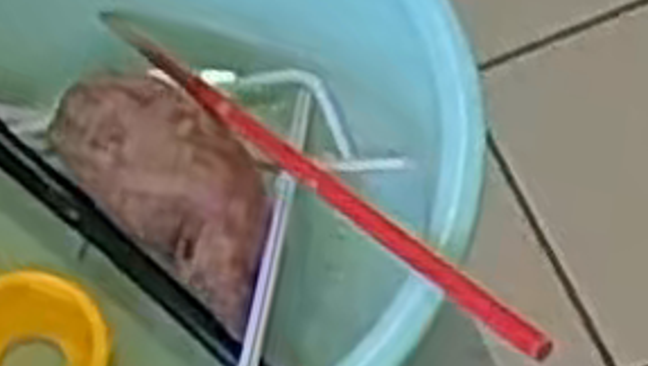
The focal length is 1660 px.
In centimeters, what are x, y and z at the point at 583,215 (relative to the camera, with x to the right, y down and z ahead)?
(23.2, 2.9, 148.5)

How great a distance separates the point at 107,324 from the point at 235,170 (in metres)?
0.069

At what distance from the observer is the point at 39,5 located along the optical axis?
0.611 meters

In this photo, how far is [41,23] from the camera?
24.31 inches

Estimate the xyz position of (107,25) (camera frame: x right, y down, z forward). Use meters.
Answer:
(-0.081, -0.058, 0.616)

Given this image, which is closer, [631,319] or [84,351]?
[84,351]

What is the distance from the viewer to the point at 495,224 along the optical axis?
1.469 meters

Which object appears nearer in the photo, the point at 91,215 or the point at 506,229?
the point at 91,215

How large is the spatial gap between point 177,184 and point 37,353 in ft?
0.256

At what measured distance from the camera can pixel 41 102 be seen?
627 millimetres

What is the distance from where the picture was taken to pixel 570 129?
1.515 meters

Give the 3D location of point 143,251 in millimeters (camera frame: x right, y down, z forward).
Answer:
(-60, 23, 559)

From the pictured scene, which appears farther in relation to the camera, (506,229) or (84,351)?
(506,229)

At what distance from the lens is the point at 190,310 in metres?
0.550

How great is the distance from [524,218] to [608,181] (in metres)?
0.086

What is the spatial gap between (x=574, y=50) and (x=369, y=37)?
3.328 ft

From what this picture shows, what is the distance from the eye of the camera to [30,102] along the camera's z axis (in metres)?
0.618

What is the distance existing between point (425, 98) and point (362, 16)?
37 mm

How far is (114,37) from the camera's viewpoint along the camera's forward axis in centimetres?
61.8

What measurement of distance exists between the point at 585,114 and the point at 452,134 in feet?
3.338

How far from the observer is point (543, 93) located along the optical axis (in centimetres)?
153.8
